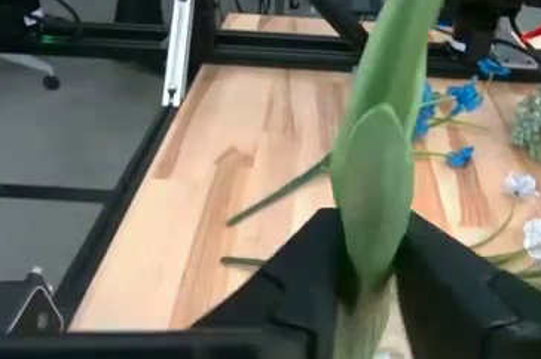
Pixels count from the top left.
Operator: If only the bloom at pixel (459, 156) can move, must it move right to line up with the gripper? Yes or no?
Robot: no
Operator: If the gripper travels 80 cm the way it's pointing, do its fingertips pass the point level with the bloom at pixel (459, 156)? Yes or no?
Robot: yes
